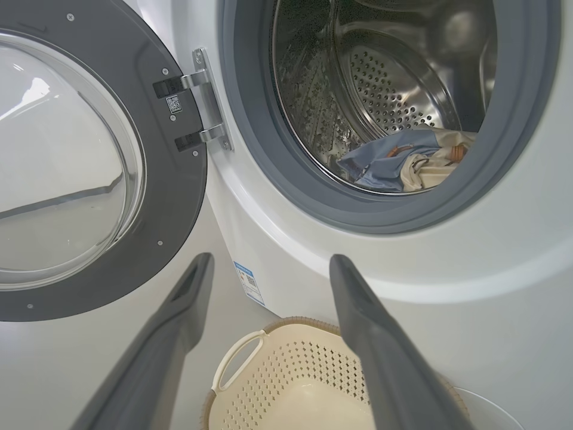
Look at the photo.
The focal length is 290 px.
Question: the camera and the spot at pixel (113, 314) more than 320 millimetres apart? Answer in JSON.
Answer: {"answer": true}

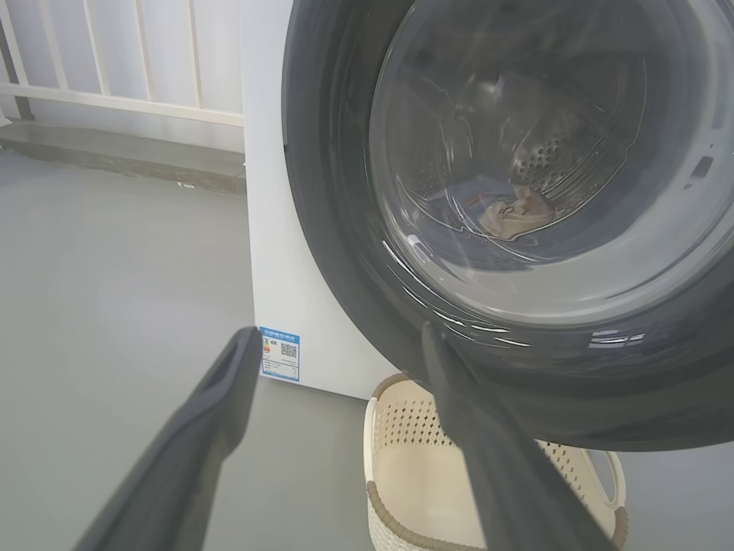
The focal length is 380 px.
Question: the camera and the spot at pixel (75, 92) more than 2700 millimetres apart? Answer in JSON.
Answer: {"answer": false}

